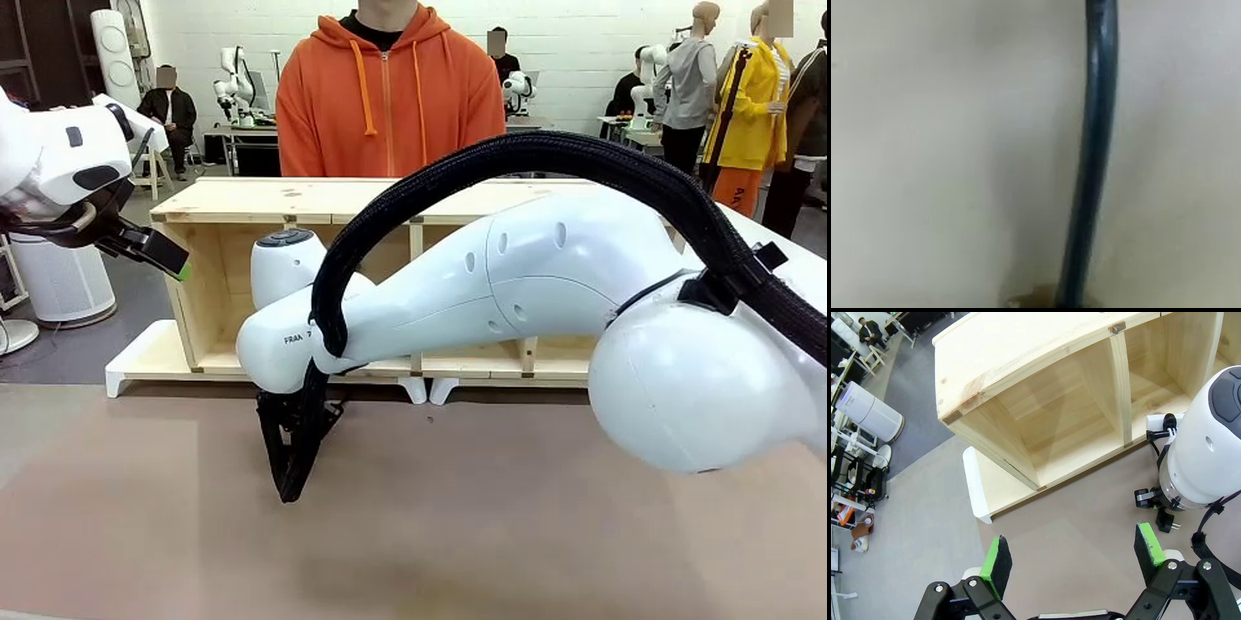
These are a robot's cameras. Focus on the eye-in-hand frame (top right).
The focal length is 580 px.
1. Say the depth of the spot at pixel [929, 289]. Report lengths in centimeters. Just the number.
16
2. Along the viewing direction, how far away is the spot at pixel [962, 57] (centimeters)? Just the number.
14
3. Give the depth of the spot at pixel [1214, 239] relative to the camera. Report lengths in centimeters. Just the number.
15
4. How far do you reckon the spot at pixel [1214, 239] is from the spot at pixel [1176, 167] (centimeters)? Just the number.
2
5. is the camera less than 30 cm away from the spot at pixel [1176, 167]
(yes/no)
Yes
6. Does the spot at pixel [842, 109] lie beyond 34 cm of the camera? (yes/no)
No
